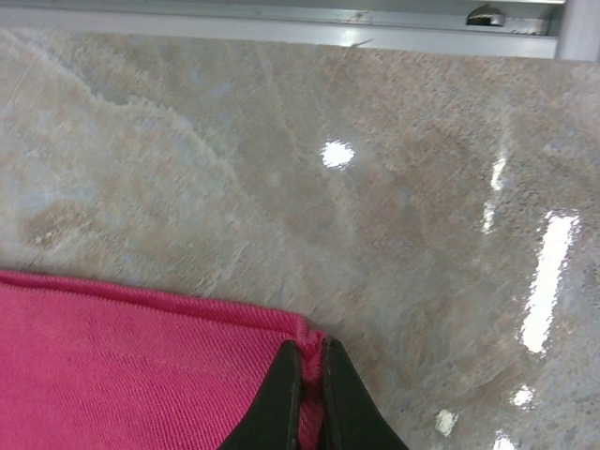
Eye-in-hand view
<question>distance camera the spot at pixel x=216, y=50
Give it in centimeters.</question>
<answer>Looks like 10.0 centimeters.</answer>
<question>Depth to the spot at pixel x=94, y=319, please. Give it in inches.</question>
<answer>About 4.4 inches.</answer>
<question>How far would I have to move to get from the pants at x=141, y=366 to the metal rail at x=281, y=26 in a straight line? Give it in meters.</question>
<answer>~0.106 meters</answer>
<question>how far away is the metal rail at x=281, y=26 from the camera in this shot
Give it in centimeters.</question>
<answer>About 10.0 centimeters.</answer>
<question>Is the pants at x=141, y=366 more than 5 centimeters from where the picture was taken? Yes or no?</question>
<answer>Yes</answer>
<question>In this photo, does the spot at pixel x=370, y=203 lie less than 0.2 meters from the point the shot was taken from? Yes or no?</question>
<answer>Yes</answer>
